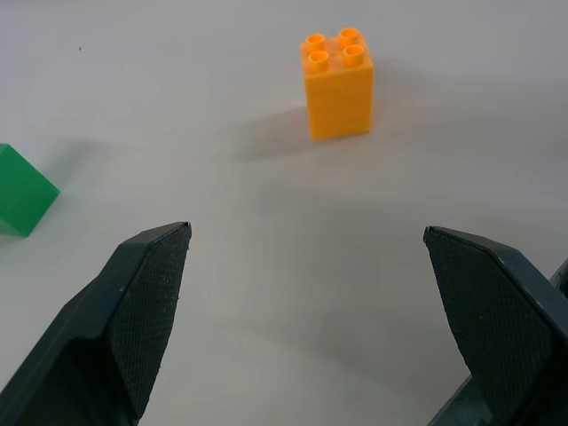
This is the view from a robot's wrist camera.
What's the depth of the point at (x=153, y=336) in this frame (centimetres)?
7.4 cm
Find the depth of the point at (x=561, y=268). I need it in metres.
0.134 m
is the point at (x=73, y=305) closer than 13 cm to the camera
yep
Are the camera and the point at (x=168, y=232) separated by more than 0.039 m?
yep
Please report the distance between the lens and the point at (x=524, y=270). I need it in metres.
0.068 m
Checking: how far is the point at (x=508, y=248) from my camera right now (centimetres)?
7.4 cm
